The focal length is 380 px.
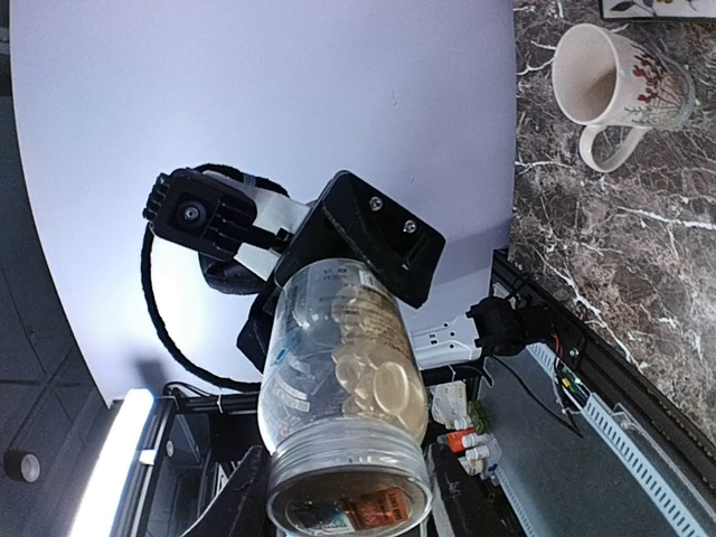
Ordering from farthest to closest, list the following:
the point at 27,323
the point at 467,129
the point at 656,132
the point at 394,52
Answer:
the point at 27,323 → the point at 467,129 → the point at 394,52 → the point at 656,132

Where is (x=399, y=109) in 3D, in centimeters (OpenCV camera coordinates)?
(9.1, -27.6, 61.8)

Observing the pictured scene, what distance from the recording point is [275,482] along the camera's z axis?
7.7cm

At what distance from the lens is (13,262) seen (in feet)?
6.418

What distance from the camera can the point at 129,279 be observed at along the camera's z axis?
2.196 feet

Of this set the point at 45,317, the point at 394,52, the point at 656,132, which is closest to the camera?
the point at 656,132

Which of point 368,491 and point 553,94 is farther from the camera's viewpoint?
point 553,94

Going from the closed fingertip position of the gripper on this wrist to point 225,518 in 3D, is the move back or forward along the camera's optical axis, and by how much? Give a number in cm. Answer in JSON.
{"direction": "back", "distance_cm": 3.3}

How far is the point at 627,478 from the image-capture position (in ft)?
1.211

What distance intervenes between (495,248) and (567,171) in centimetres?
28.0

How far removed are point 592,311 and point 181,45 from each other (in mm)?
763

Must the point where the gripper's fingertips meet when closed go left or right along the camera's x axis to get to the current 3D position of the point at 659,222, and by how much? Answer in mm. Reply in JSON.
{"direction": "right", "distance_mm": 350}

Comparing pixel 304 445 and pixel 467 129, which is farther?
pixel 467 129

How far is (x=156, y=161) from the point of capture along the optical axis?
1.955 feet

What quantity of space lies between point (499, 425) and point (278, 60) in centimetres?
85.9

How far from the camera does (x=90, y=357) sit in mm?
725

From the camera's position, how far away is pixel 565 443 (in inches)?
20.55

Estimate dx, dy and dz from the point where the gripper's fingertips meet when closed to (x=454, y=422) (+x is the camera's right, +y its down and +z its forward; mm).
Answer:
(272, 337, 802)

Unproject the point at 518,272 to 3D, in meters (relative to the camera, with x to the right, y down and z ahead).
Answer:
(0.319, 0.006, 0.666)

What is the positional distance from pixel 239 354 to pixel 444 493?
2.450 feet

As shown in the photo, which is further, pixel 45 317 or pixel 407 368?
pixel 45 317

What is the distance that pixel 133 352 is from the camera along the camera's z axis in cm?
73.3

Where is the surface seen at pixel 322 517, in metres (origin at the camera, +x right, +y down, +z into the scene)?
(-0.006, 0.061, 0.081)

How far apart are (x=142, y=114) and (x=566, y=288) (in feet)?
2.465

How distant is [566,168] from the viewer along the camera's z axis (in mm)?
488

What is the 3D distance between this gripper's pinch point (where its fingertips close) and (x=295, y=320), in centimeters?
4.8

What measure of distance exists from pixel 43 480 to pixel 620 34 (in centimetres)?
328.6
